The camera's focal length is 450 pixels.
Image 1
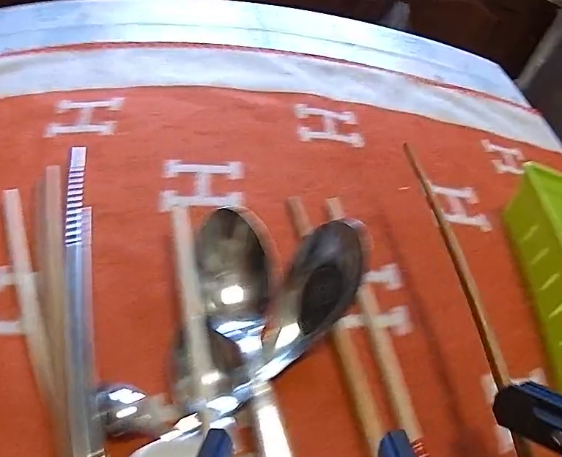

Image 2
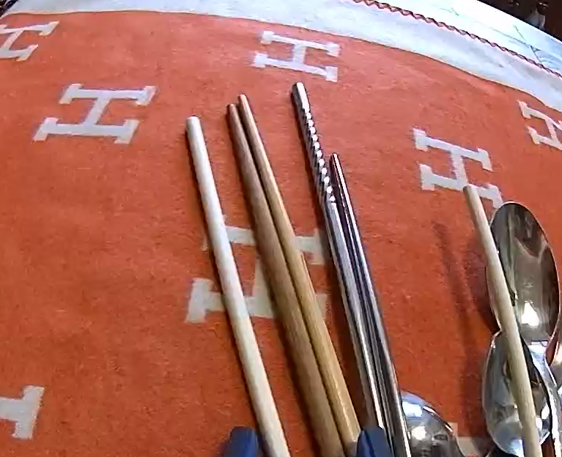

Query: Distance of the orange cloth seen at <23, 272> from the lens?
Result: Approximately 0.14 m.
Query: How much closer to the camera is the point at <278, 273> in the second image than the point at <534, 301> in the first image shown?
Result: 0.11 m.
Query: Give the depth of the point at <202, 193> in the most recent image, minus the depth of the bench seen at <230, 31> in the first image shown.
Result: -0.24 m.
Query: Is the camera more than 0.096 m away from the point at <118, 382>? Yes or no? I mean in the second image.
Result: Yes.
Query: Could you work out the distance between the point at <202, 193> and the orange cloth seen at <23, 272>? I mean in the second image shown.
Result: Approximately 0.07 m.
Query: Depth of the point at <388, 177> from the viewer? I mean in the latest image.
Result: Approximately 0.20 m.
